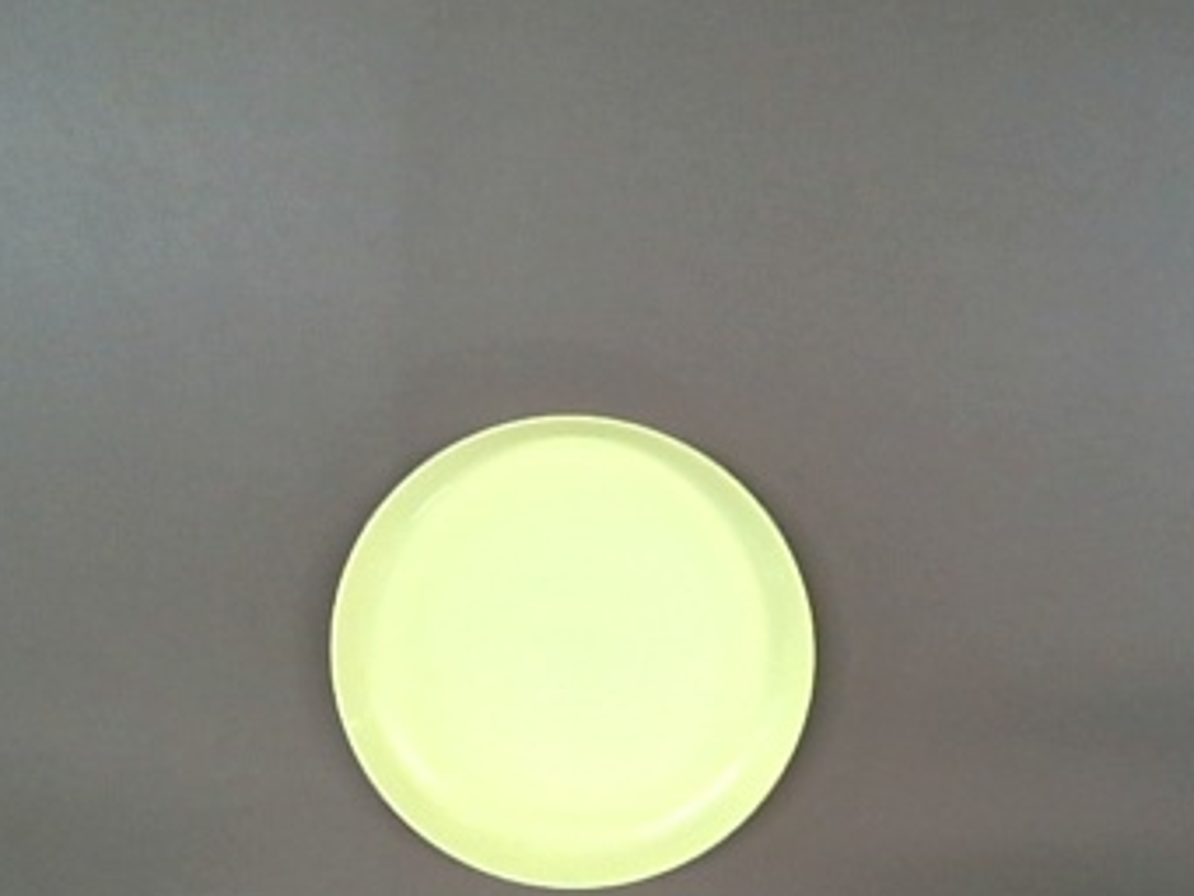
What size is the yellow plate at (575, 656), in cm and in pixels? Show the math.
Physical size ≈ 18.5 cm
Edges: (330, 652), (814, 652)
Apparent size = 814 − 330 = 484 px
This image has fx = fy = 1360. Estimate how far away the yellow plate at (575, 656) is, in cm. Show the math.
Distance from the camera = focal length × physical size ÷ apparent size = 1360 × 18.5 ÷ 484 = 52.0 cm
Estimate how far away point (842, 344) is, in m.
0.507
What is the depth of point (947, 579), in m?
0.524
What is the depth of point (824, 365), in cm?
50.8
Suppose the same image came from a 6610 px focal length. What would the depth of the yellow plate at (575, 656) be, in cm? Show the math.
Distance from the camera = focal length × physical size ÷ apparent size = 6610 × 18.5 ÷ 484 = 252.7 cm
